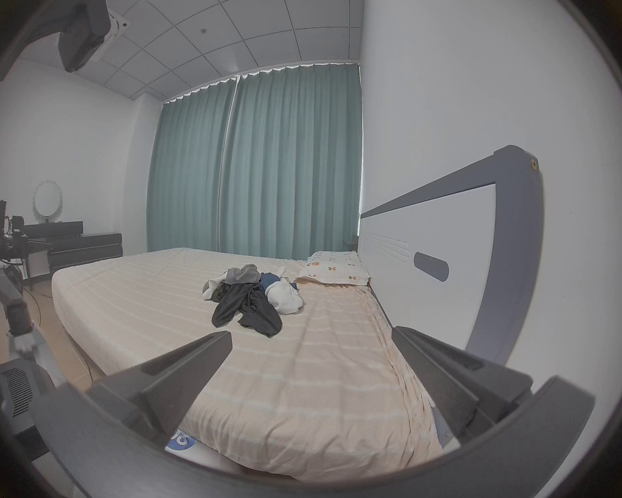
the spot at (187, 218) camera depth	85.0 inches
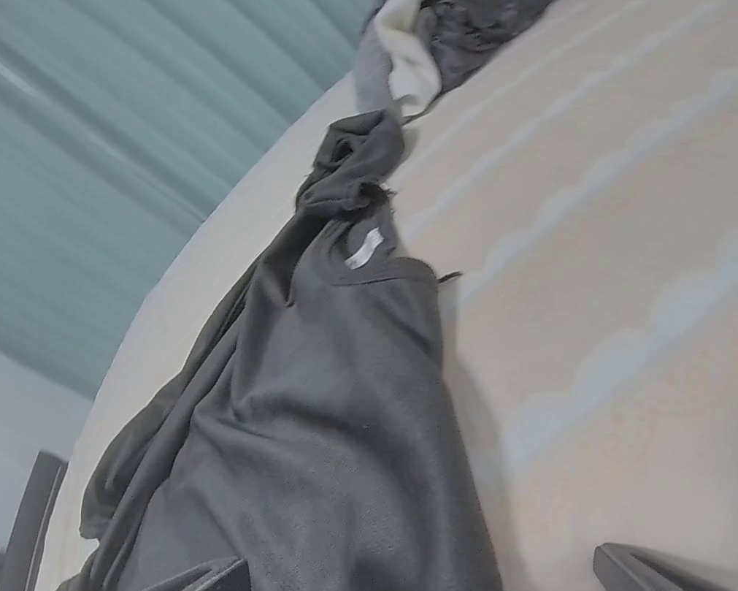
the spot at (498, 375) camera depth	4.8 inches
